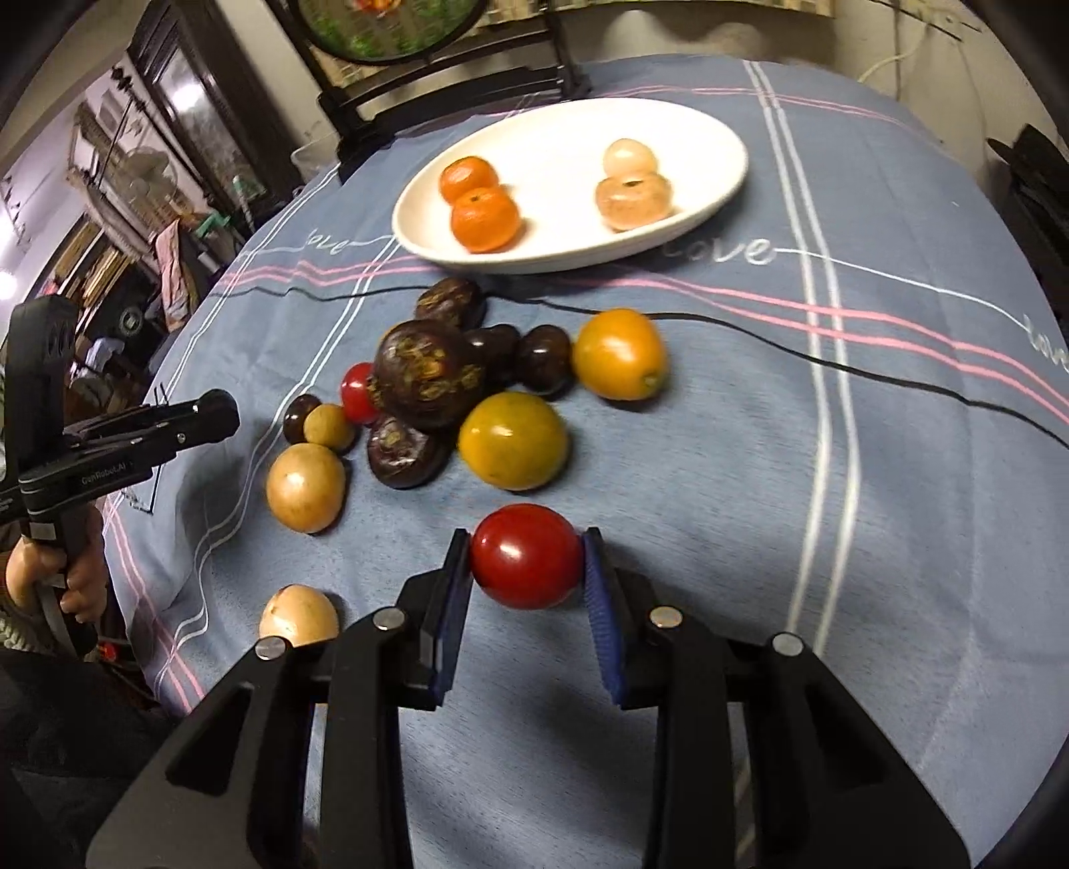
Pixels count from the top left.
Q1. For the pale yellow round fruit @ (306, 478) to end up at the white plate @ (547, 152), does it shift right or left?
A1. right

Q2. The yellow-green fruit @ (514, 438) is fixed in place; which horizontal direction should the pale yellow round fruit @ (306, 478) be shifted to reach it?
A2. right

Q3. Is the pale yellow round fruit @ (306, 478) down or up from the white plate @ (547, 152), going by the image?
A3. down

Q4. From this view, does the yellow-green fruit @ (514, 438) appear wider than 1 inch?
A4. yep

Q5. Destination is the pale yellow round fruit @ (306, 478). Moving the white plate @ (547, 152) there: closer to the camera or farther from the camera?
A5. closer

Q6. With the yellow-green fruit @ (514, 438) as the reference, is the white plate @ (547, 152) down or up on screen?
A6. up

